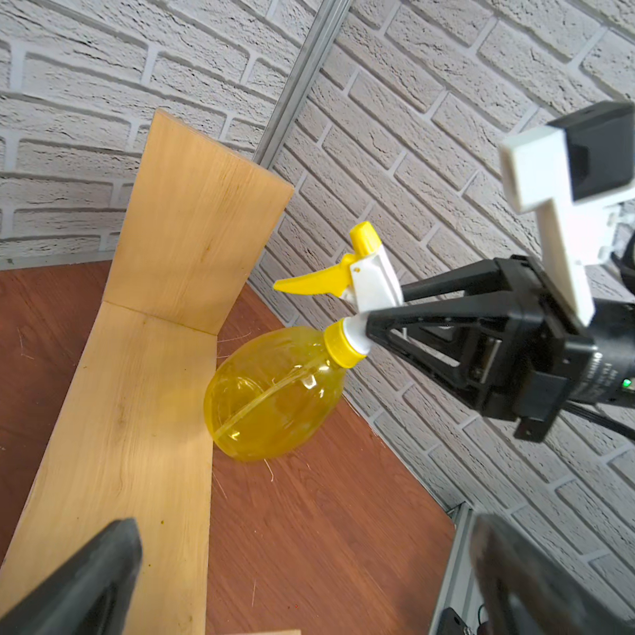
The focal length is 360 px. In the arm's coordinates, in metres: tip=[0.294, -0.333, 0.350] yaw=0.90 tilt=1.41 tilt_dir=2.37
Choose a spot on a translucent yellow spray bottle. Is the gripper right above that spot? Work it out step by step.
Translucent yellow spray bottle: pixel (275, 393)
Spot straight below the gripper: below the image
Error right in the image ≈ 0.025 m
Error up in the image ≈ 0.129 m
Image right, in the arm's axes = (cos(yaw), sin(yaw)) = (cos(0.90), sin(0.90)) = (0.622, 0.783)
Image up, in the arm's axes = (-sin(yaw), cos(yaw)) = (-0.783, 0.622)
Move = error right × image right + error up × image up = 0.025 × (0.622, 0.783) + 0.129 × (-0.783, 0.622) = (-0.085, 0.100) m
New position = tip + move = (0.294, -0.333) + (-0.085, 0.100) = (0.209, -0.233) m
Distance to move = √((-0.085)² + 0.100²) = 0.131 m
Lined up (within 0.02 m)? 0.131 ≥ 0.02, so no
